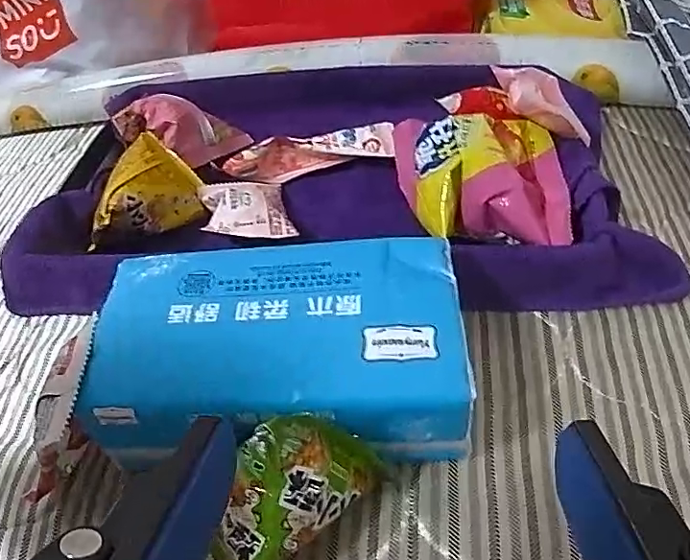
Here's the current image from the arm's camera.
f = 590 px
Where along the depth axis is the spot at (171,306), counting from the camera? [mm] 238 mm.
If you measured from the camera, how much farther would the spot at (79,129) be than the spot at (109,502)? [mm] 257 mm.
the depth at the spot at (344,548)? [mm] 218 mm.
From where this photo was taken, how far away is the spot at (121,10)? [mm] 451 mm.
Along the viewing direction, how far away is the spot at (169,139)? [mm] 372 mm.
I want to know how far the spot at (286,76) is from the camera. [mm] 434 mm.
